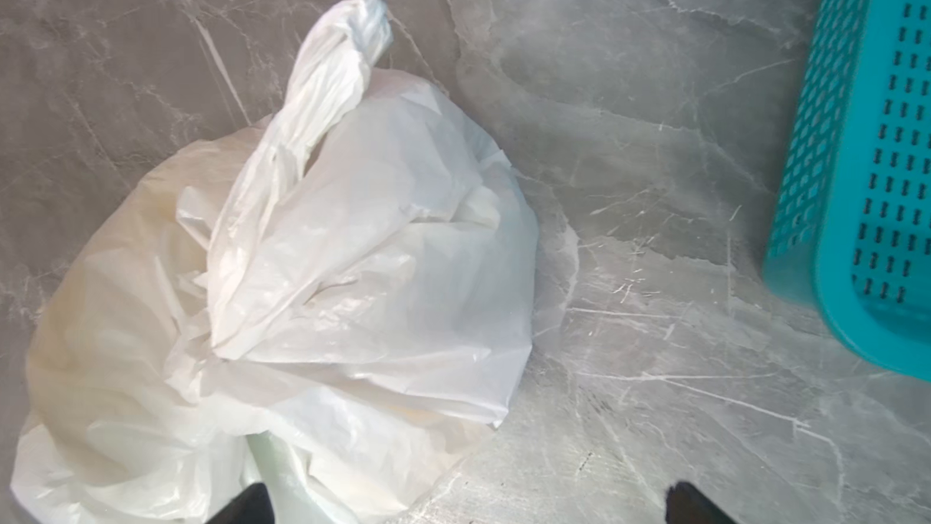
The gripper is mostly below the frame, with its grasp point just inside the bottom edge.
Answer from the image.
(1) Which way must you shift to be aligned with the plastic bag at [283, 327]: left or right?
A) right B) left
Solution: B
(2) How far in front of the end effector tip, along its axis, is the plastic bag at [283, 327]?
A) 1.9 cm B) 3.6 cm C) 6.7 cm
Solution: C
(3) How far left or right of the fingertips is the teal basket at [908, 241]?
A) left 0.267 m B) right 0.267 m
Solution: B
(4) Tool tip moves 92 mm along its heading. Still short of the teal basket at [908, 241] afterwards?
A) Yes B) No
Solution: A
